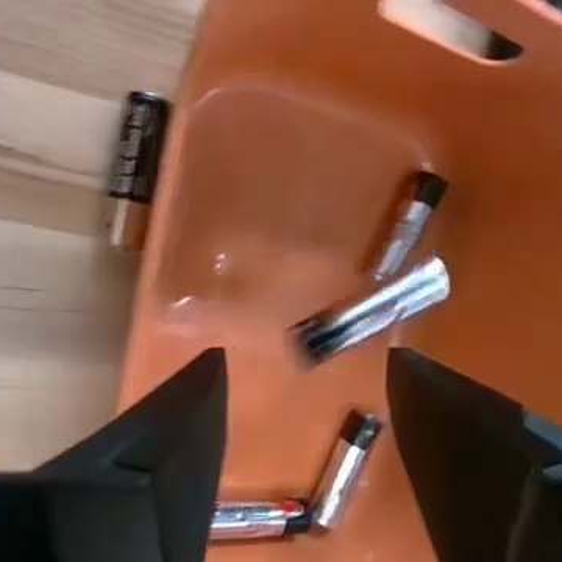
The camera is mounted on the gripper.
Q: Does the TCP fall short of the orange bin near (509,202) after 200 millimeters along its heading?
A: no
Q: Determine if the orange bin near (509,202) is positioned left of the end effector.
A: no
